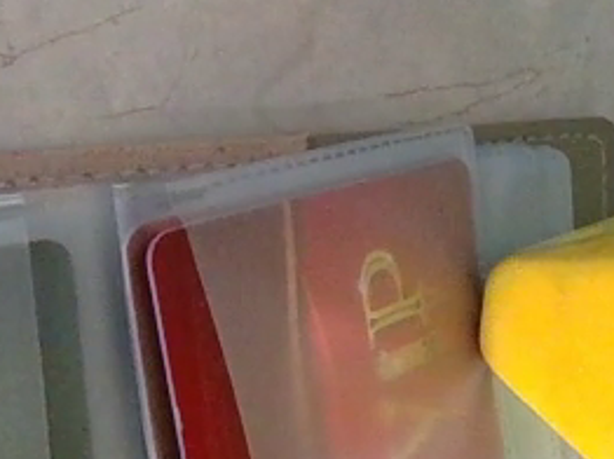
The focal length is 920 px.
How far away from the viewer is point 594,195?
15.4 centimetres

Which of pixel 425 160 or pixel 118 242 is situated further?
pixel 425 160

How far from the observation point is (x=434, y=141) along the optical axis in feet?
0.42

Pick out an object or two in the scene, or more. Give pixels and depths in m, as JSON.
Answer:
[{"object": "red card", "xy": [378, 322], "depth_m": 0.118}]

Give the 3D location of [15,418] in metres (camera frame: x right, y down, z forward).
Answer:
(-0.030, 0.019, 0.093)

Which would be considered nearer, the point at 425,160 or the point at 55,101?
the point at 55,101

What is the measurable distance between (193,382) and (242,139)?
0.103ft

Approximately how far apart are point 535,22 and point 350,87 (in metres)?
0.04

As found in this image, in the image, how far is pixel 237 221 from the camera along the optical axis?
0.10m

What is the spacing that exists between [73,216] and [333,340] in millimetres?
36

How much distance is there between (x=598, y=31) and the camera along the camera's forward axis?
15.3 centimetres

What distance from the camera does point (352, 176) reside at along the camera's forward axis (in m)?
0.12

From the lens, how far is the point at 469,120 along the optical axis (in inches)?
5.39

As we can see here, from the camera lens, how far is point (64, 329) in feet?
0.31

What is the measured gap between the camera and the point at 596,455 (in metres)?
0.11

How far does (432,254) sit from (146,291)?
1.68 inches

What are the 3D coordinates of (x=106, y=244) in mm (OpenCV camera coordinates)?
(-22, 2, 99)
